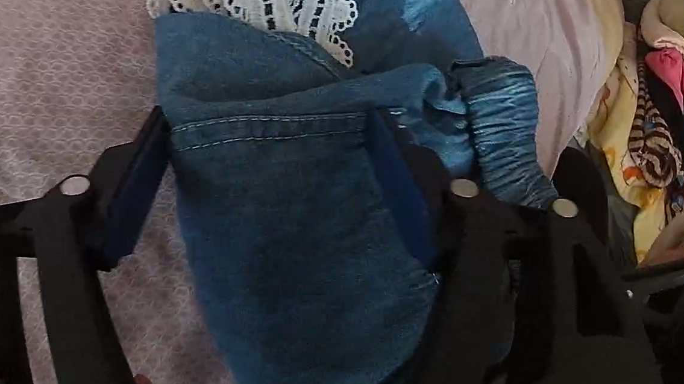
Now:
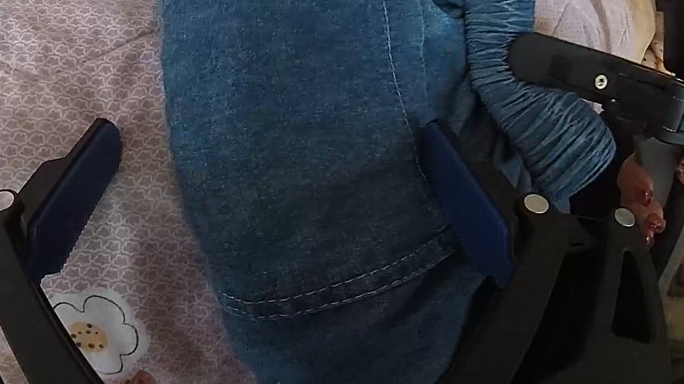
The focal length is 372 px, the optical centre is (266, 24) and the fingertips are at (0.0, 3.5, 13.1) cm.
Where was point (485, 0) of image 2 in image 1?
[490, 103]
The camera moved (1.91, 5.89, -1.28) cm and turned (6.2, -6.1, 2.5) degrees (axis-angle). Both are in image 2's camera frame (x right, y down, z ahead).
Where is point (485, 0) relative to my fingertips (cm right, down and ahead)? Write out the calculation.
In image 1: (490, 103)
Lens distortion: too large to triangulate
Depth by eye: about 13.0 cm
Right of the camera: about 8.7 cm
Down from the camera: about -0.9 cm
From the fingertips = (right, down, depth) - fingertips = (8.7, -0.9, 13.0) - (0.0, 3.5, 13.1) = (8.7, -4.4, -0.1) cm
Is that point where the fingertips would close? no
